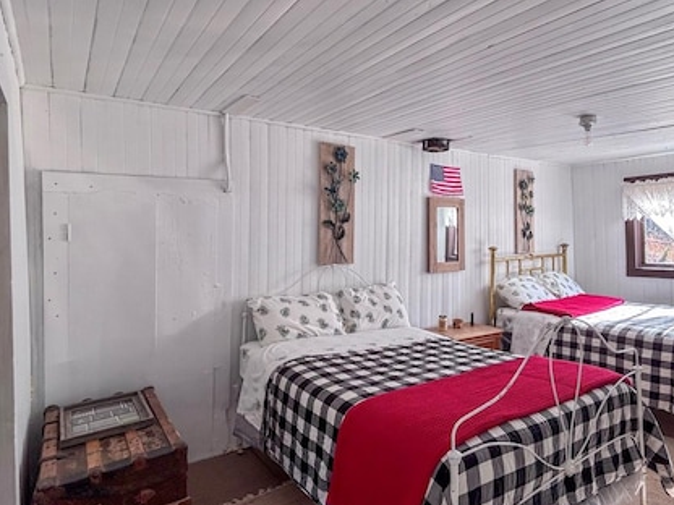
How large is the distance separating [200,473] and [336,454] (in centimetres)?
145

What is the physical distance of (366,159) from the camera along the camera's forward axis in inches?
156

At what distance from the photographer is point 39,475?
2056 millimetres

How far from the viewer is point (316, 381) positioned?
2468mm

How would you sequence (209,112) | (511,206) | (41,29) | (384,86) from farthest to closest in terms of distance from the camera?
(511,206)
(209,112)
(384,86)
(41,29)

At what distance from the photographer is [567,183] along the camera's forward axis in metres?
5.46

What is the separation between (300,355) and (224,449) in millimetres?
1043

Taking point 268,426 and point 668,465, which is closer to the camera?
point 668,465

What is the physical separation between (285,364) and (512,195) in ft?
10.9

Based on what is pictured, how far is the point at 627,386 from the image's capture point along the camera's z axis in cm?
225

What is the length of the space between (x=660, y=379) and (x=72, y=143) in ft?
13.3

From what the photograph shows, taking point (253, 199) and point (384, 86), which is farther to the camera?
point (253, 199)

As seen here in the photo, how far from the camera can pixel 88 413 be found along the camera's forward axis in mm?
2657

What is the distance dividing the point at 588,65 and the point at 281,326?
7.89 ft

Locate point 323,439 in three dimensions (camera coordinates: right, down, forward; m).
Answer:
(-0.05, 0.86, 2.19)

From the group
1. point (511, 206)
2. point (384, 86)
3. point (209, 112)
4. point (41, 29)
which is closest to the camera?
point (41, 29)

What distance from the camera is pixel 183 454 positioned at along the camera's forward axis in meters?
2.21

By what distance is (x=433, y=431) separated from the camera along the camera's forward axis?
1742 mm

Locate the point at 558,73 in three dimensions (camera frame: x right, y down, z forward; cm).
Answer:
(118, -95, 235)

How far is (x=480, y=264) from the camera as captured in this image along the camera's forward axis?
4681mm

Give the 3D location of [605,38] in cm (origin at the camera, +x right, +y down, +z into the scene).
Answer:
(118, -94, 192)

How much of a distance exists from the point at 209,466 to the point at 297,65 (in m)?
2.56

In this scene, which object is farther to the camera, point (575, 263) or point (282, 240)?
point (575, 263)
